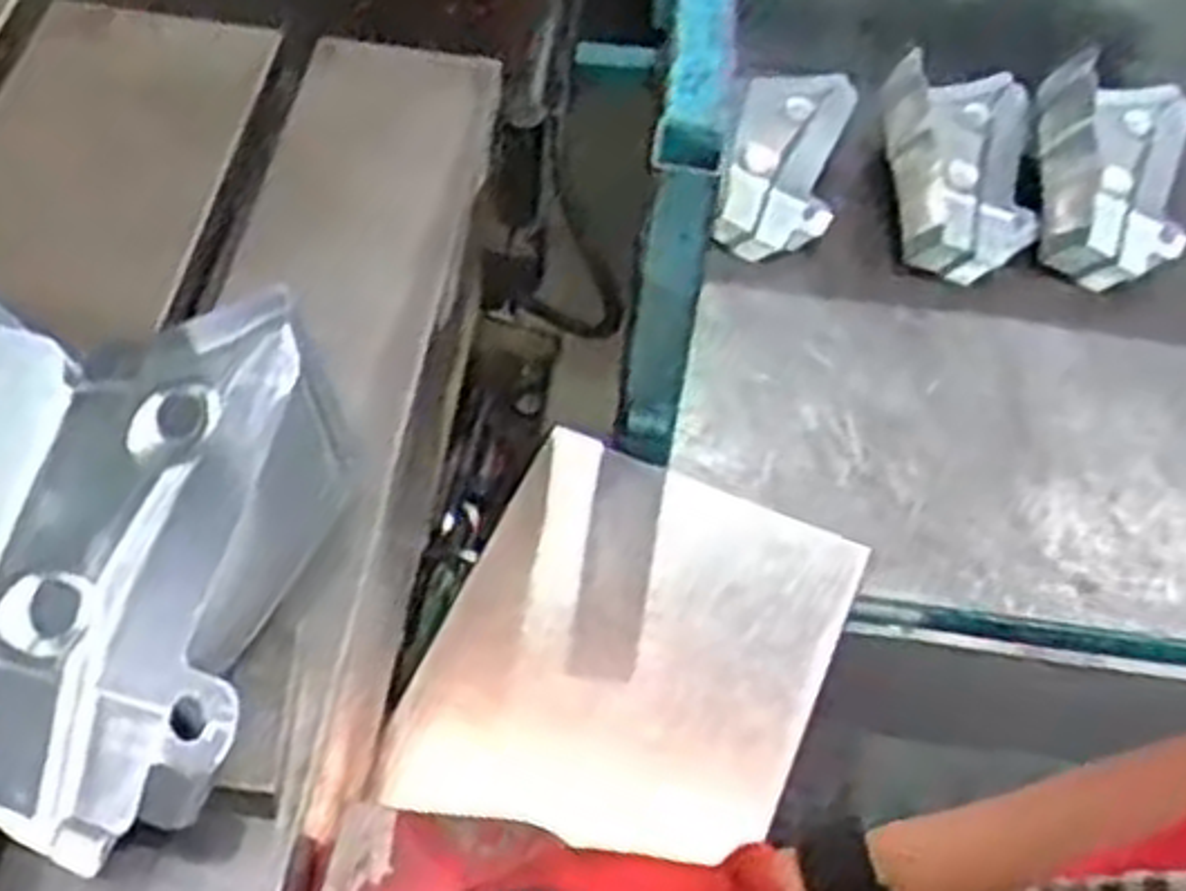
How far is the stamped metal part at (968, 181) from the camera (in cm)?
142.5
